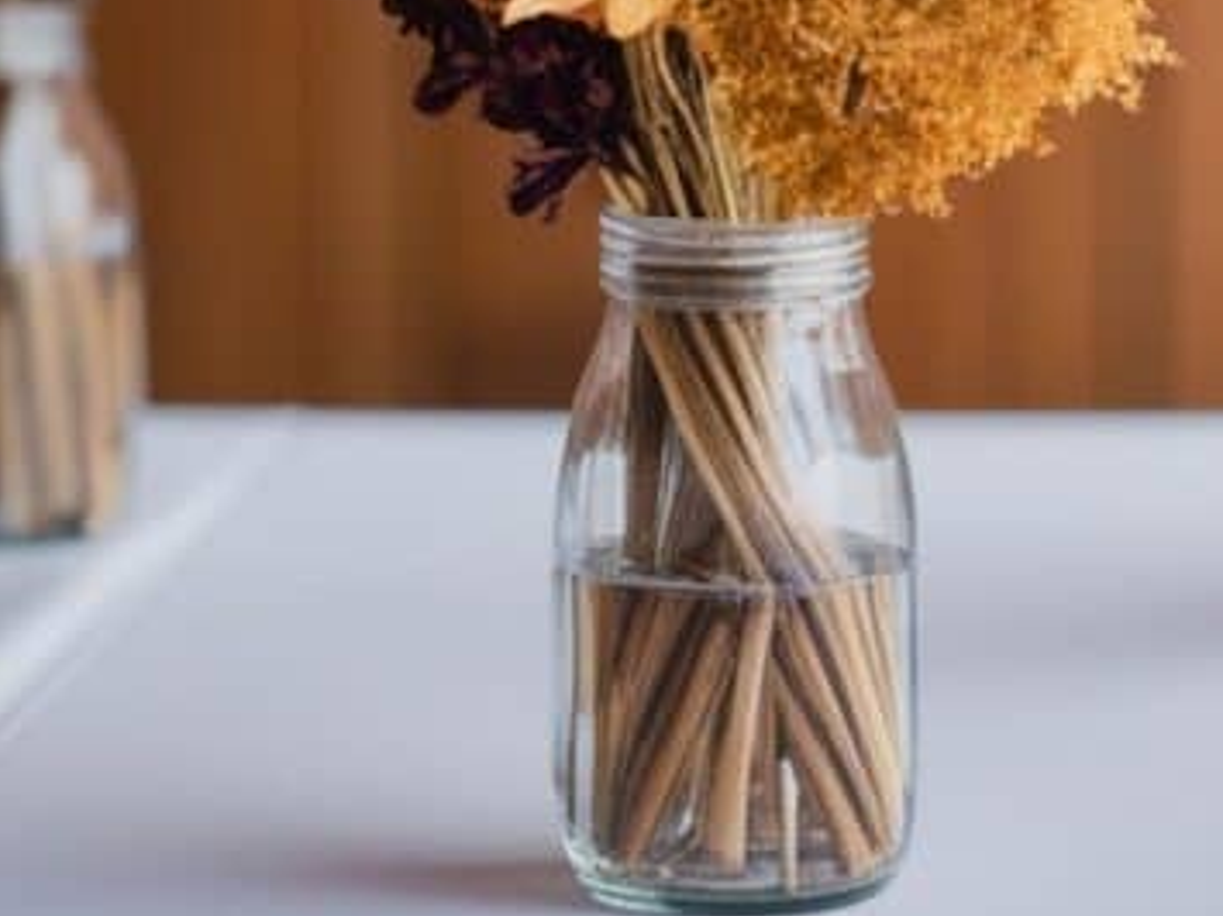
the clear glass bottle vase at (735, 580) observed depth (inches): 43.1
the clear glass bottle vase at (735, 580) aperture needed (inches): 3.0
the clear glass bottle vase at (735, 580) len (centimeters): 14.6
